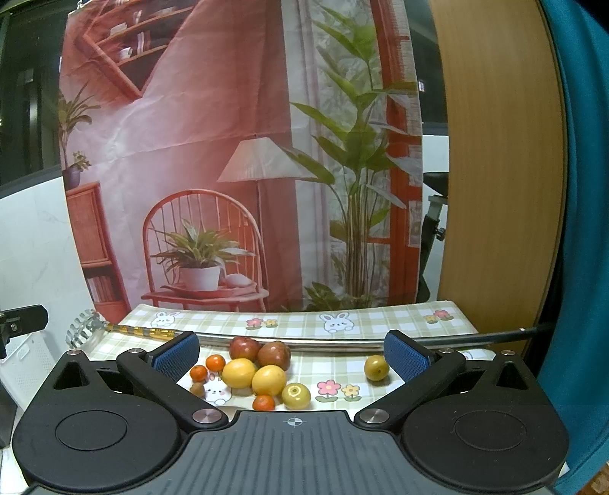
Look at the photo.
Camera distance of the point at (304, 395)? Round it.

From where the picture was taken, the point at (304, 395) is about 42 centimetres away.

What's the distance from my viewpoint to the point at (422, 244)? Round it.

Relative to the camera, the point at (422, 244) sits at a depth of 107 centimetres.

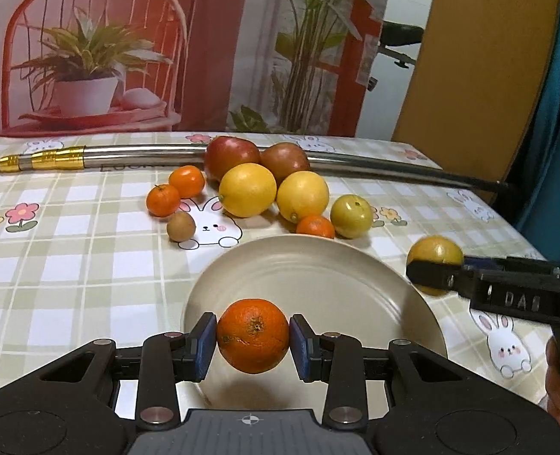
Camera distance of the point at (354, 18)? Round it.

From where the picture was taken, the point at (354, 18) is about 68 centimetres away.

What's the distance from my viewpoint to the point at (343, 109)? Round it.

Relative to the camera, the point at (343, 109) sits at a depth of 84 centimetres.

